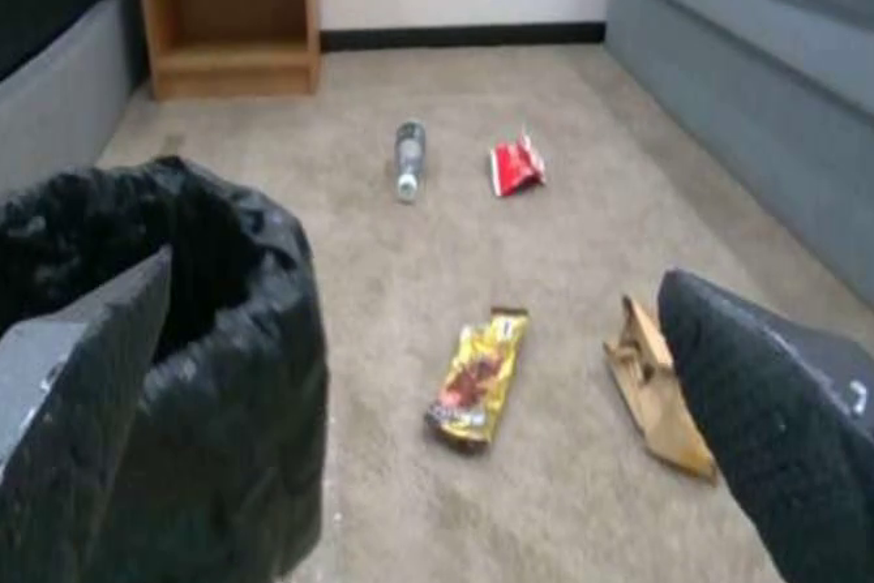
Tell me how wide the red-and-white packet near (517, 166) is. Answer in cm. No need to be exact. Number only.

9

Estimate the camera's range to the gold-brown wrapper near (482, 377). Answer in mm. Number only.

746

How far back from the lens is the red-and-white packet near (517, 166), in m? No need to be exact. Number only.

1.15

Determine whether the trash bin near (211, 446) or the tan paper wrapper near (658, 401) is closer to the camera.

trash bin

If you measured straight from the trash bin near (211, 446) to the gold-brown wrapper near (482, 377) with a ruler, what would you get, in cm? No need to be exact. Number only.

46

